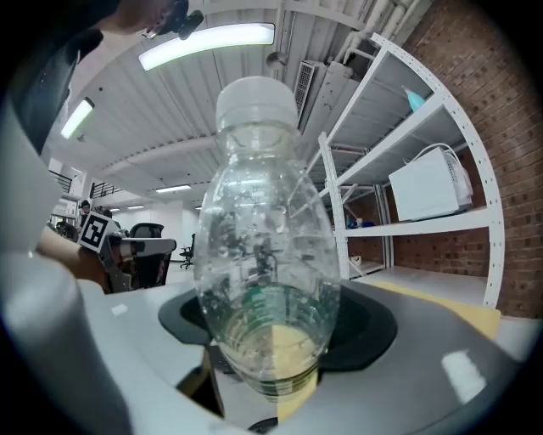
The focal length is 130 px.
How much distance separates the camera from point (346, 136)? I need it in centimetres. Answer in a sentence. The scene depth at point (346, 136) is 96.8 centimetres.
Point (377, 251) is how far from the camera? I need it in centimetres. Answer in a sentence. Looking through the camera, point (377, 251) is about 120.8 centimetres away.
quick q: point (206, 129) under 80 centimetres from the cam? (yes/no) No
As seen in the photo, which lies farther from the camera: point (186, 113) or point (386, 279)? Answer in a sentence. From the camera's viewpoint, the farther of point (186, 113) and point (386, 279) is point (186, 113).
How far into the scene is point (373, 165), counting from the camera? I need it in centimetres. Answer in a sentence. In this image, the depth of point (373, 165) is roughly 65.2 centimetres.
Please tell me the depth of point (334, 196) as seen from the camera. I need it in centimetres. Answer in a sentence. Point (334, 196) is at a depth of 104.3 centimetres.
